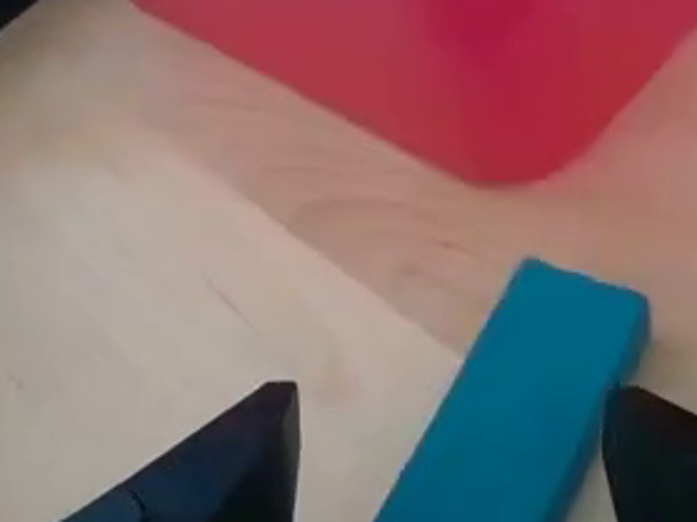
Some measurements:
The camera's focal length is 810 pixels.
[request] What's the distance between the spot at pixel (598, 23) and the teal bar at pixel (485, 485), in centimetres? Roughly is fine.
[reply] The segment joining the spot at pixel (598, 23) and the teal bar at pixel (485, 485) has a length of 8 centimeters.
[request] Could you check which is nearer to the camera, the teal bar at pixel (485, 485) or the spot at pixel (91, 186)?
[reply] Of the two, the teal bar at pixel (485, 485) and the spot at pixel (91, 186), the one nearest the camera is the teal bar at pixel (485, 485).
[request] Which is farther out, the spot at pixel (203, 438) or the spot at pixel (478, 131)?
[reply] Comparing how far the spot at pixel (203, 438) and the spot at pixel (478, 131) are from the camera, the farther is the spot at pixel (478, 131).
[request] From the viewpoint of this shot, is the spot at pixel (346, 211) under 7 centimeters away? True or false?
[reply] false
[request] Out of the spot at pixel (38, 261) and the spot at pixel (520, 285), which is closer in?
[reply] The nearer to the camera, of the spot at pixel (38, 261) and the spot at pixel (520, 285), is the spot at pixel (520, 285).
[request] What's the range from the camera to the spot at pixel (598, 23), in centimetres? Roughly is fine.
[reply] The spot at pixel (598, 23) has a depth from the camera of 14 centimeters.
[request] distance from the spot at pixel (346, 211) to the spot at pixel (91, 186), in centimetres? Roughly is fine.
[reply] Going straight from the spot at pixel (346, 211) to the spot at pixel (91, 186) covers 7 centimeters.
